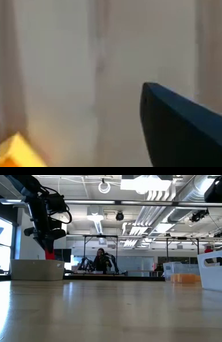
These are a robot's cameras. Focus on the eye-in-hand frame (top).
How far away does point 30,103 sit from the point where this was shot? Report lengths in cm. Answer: 19.7 cm
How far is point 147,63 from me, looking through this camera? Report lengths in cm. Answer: 19.2 cm
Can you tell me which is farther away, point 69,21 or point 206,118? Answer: point 69,21
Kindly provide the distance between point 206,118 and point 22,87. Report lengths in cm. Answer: 12.4 cm
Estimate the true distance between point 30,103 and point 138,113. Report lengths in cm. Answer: 5.6 cm
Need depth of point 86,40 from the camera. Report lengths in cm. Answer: 18.6 cm
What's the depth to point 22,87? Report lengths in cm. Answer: 19.3 cm
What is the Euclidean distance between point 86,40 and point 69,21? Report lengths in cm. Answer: 1.3 cm
